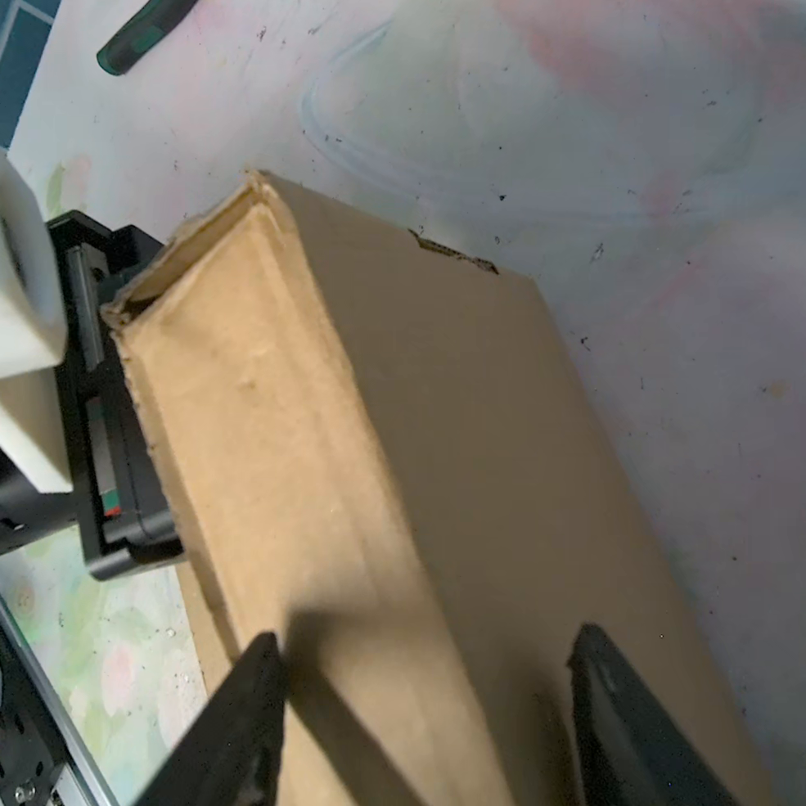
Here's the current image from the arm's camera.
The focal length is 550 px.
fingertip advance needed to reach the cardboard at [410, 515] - 0.6cm.
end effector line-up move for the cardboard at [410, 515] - Left: 0.1cm and up: 2.5cm.
